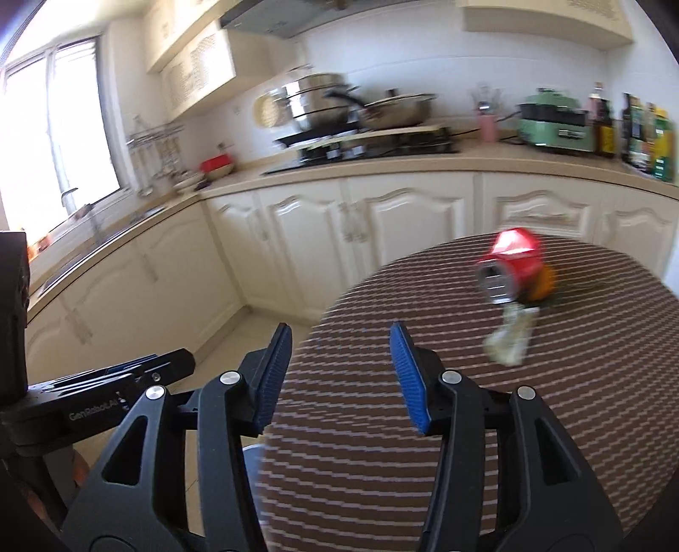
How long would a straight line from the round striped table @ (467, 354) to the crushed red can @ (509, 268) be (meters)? 0.094 meters
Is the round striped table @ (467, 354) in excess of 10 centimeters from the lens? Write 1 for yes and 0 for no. 1
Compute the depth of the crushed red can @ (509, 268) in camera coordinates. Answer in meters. 0.219 meters
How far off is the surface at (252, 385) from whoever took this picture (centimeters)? 7.2 centimeters
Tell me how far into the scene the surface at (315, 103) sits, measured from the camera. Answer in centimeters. 89.5 centimeters
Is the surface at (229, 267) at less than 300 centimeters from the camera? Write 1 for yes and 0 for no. 1
